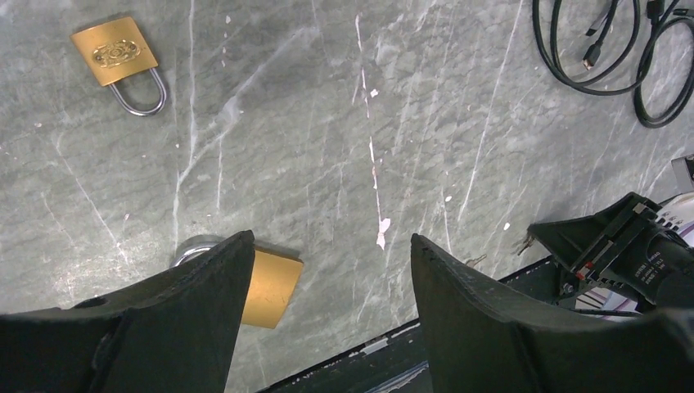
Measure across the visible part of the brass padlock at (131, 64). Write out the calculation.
Physical span ≈ 3.6 cm
Endpoints: (99, 82), (151, 53)
Span in the image = sqrt((151 - 99)^2 + (82 - 53)^2) = 60 px
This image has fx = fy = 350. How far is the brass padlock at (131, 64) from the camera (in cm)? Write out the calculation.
Depth = focal length * physical span / span in the image = 350 * 3.6 / 60 = 21.0 cm
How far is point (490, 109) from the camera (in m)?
0.37
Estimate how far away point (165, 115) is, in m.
0.24
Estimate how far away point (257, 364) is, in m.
0.33
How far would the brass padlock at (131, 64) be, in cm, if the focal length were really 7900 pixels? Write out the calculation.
Depth = focal length * physical span / span in the image = 7900 * 3.6 / 60 = 474.0 cm
